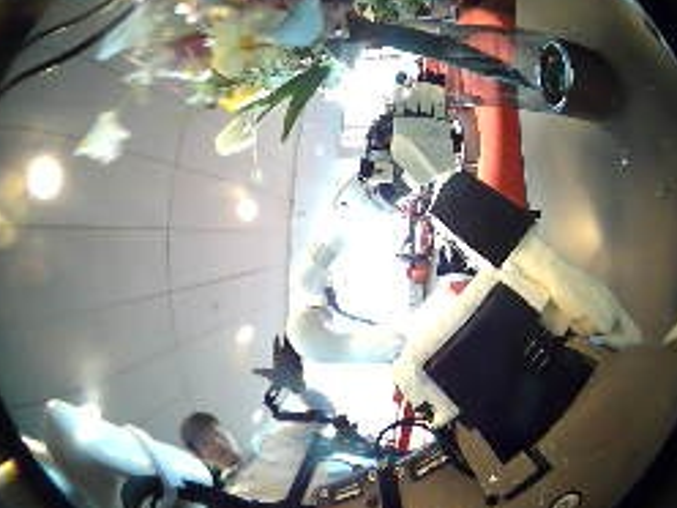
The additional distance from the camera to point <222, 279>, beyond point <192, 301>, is 1.2 ft.
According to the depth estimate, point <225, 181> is 6.3 ft from the camera.
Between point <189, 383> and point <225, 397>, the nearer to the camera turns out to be point <189, 383>.
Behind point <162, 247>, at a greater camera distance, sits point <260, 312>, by 4.2 ft.
